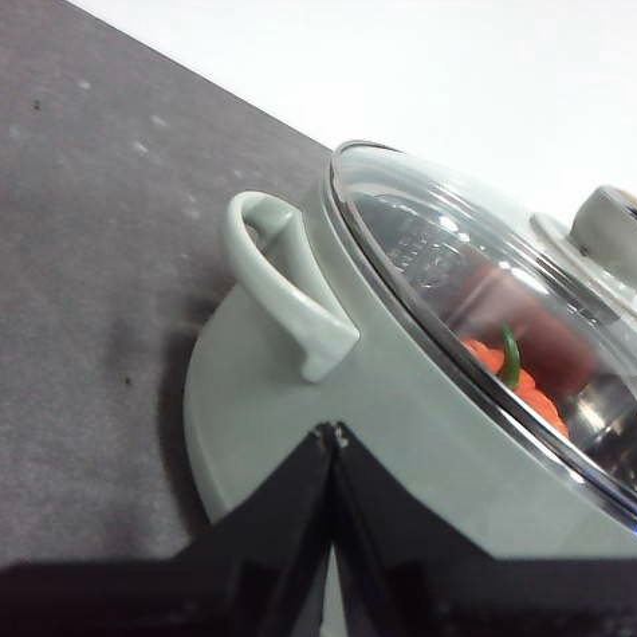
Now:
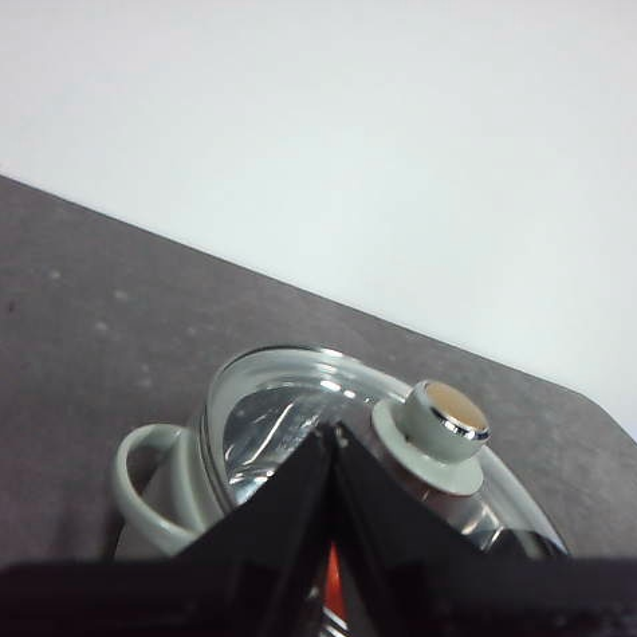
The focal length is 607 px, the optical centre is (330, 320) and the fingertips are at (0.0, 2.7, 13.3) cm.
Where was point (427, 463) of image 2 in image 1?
[608, 280]
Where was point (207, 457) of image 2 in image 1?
[344, 230]
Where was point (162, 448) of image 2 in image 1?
[272, 229]
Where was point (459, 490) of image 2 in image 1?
out of view
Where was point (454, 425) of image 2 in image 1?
out of view
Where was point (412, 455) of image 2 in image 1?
[591, 269]
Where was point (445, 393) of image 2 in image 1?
[632, 199]
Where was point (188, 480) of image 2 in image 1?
[315, 262]
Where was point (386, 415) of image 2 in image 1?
[547, 225]
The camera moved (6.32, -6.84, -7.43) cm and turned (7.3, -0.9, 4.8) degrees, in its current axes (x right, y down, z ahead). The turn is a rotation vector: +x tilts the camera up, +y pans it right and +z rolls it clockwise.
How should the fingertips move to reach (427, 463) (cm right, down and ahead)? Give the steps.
In image 1: (608, 280)
Lens distortion: small
Corrected for the turn = (608, 280) rotated by (-7.3, 0.9, -4.8) degrees = (618, 334)
Shift in x = 618 - 427 = 191 px
Pixels from centre = 618 - 330 = 288 px
Depth = (focal length * move right - pixels from centre * move ahead) / shift = (607 * 6.32 - 288 * (-7.43)) / 191 = (3836.24 - (-2139.84)) / 191 = 5976.08 / 191 = 31.3 cm
Right of the camera = (x - centre x) * depth / focal length = (427 - 330) * 31.3 / 607 = 5.0 cm
Down from the camera = (y - centre y) * depth / focal length = (463 - 320) * 31.3 / 607 = 7.4 cm
Offset = (right, down, depth) - fingertips = (5.0, 7.4, 31.3) - (0.0, 2.7, 13.3) = (5.0, 4.7, 18.0) cm
Between the fingers? no
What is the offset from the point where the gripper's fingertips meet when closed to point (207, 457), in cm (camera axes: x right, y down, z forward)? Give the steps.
In image 1: (344, 230)
Lens distortion: small
Corrected for the turn = (344, 230) rotated by (-7.3, 0.9, -4.8) degrees = (349, 307)
Shift in y = 307 - 457 = -150 px
Pixels from centre = 307 - 320 = -13 px
Depth = (focal length * move down - pixels from centre * move ahead) / shift = (607 * (-6.84) - (-13) * (-7.43)) / (-150) = (-4151.88 - 96.59) / (-150) = -4248.47 / (-150) = 28.3 cm
Right of the camera = (x - centre x) * depth / focal length = (207 - 330) * 28.3 / 607 = -5.7 cm
Down from the camera = (y - centre y) * depth / focal length = (457 - 320) * 28.3 / 607 = 6.4 cm
Offset = (right, down, depth) - fingertips = (-5.7, 6.4, 28.3) - (0.0, 2.7, 13.3) = (-5.7, 3.7, 15.0) cm
Between the fingers? no
